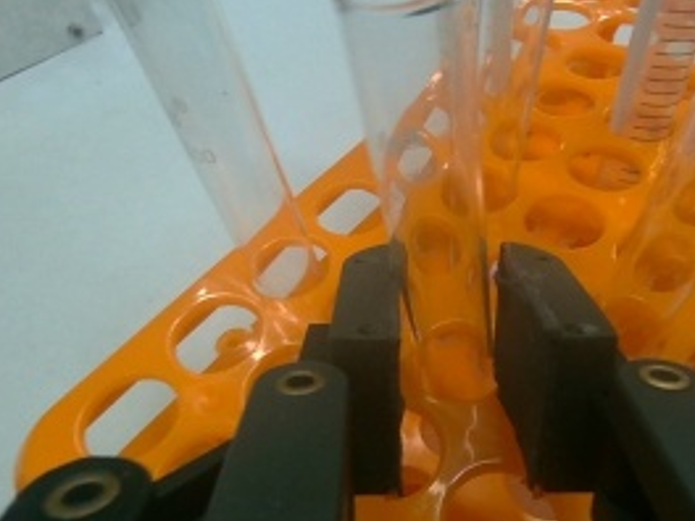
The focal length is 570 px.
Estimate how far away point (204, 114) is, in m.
0.093
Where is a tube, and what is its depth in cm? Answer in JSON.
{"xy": [169, 14], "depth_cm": 8.1}
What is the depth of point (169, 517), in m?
0.062
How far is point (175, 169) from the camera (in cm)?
23.8
